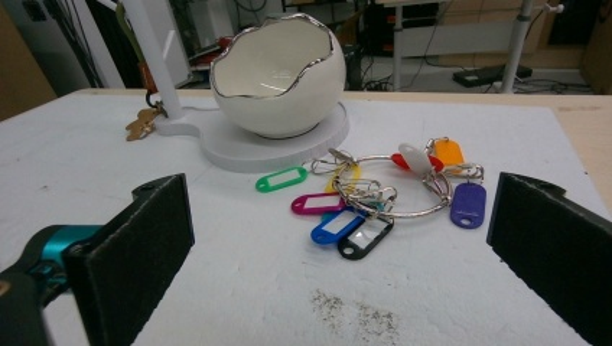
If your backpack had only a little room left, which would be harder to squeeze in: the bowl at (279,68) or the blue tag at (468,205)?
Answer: the bowl
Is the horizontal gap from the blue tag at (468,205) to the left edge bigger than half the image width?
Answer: yes
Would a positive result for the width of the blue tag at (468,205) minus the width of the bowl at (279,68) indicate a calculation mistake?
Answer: yes
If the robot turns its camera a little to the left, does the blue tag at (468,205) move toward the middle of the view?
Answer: no
